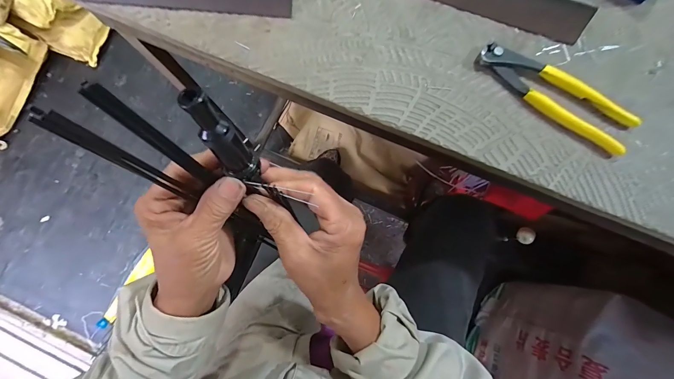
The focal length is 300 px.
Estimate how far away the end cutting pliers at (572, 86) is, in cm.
29.9
